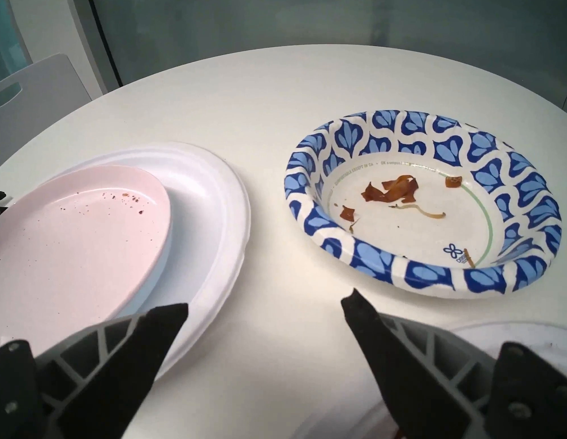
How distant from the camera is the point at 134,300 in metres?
0.15

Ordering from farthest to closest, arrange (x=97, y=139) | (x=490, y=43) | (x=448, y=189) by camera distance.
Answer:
(x=490, y=43)
(x=97, y=139)
(x=448, y=189)

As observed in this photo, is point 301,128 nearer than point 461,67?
Yes

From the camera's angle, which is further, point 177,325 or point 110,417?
point 177,325

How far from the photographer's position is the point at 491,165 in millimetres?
203

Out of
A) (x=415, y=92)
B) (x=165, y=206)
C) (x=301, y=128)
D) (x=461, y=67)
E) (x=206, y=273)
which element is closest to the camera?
(x=206, y=273)

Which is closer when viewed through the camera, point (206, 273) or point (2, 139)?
point (206, 273)

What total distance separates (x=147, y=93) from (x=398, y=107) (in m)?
0.38

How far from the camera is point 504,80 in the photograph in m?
0.42

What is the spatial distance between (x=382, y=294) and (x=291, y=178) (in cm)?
9.2

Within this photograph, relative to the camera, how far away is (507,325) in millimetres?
125

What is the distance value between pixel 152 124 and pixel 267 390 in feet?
1.13

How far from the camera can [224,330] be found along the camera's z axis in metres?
0.15

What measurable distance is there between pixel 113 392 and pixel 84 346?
0.053 ft

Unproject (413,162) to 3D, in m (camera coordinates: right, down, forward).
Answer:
(0.115, -0.051, 0.244)

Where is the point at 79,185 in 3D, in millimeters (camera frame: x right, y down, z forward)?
(-193, -34, 237)

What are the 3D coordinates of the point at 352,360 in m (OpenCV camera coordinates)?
(0.037, 0.074, 0.140)

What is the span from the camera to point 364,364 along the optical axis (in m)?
0.14

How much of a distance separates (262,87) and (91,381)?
41.7 cm

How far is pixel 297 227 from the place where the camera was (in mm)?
207

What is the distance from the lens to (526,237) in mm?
148

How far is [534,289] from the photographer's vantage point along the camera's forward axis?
15.8 cm

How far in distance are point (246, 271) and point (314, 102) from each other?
0.26 m
